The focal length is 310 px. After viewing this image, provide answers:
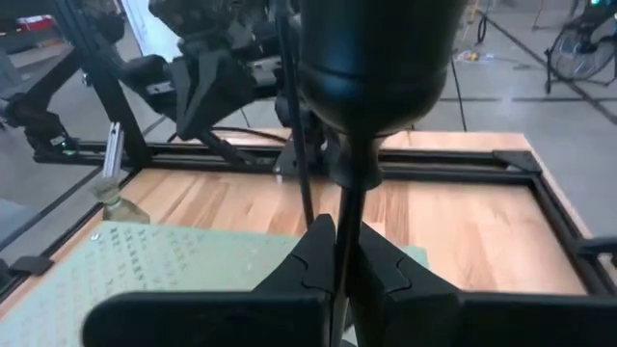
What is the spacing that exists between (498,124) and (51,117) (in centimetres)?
272.7

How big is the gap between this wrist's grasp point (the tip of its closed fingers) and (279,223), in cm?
38.9

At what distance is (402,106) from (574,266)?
1.495 ft

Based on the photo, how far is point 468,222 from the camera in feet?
1.491

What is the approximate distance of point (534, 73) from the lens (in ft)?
10.255

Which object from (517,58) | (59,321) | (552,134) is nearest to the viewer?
(59,321)

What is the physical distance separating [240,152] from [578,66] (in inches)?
142.05

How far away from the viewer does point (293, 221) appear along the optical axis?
49.1 centimetres

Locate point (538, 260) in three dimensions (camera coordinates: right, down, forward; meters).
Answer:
(0.289, 0.108, 0.391)

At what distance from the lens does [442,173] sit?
53.1 cm

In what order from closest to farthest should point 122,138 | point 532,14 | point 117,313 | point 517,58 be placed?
point 117,313, point 122,138, point 517,58, point 532,14

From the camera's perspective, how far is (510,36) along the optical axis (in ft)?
13.020

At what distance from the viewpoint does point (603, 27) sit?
8.854 ft

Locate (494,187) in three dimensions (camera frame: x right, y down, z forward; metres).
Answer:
(0.302, 0.019, 0.510)

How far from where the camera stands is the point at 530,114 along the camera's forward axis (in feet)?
8.269

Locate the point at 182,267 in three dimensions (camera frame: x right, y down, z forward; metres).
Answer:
(-0.108, 0.078, 0.264)

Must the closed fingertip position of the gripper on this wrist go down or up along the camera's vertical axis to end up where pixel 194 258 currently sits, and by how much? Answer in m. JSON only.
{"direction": "down", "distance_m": 0.053}

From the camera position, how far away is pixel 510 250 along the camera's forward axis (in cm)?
40.9

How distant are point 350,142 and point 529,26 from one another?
5342 mm

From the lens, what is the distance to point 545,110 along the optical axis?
255.4cm

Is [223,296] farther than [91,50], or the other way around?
[91,50]

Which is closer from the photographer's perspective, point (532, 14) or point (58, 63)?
point (58, 63)

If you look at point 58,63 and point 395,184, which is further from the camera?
point 58,63

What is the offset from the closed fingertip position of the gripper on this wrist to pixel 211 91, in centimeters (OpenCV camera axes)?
(-9.5, -9.1, 15.8)

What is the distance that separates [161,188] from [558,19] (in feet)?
17.305

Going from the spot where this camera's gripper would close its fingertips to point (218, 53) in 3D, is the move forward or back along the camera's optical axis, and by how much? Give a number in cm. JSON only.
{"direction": "forward", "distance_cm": 15.8}

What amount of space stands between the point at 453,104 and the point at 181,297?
3103 millimetres
